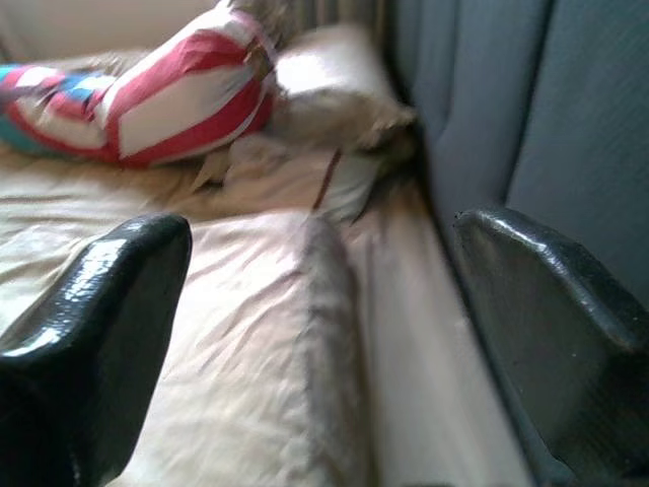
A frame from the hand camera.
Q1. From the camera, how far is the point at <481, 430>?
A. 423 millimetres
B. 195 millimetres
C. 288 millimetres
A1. A.

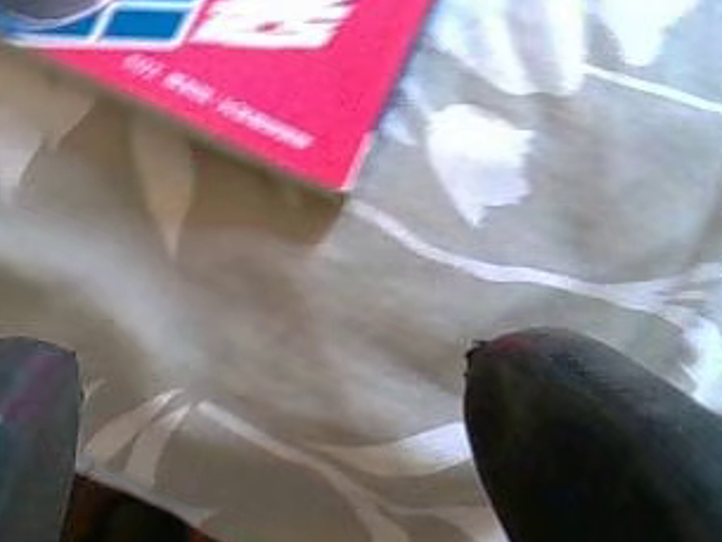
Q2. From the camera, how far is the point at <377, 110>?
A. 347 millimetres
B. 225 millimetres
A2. B.

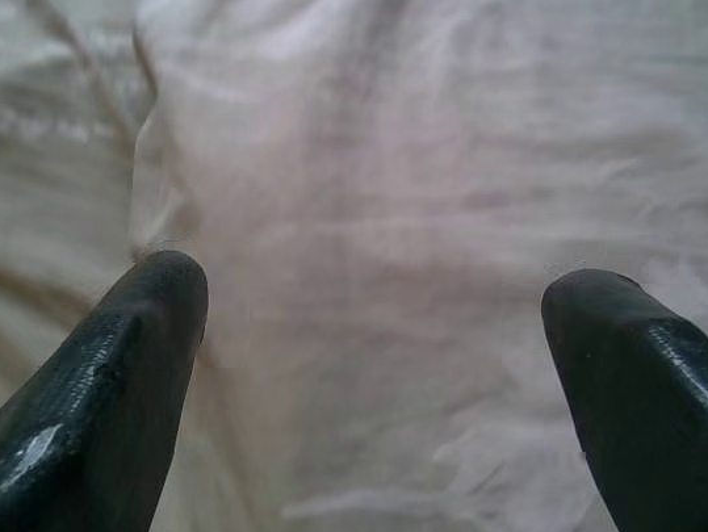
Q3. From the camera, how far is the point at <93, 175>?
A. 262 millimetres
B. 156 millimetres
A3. A.

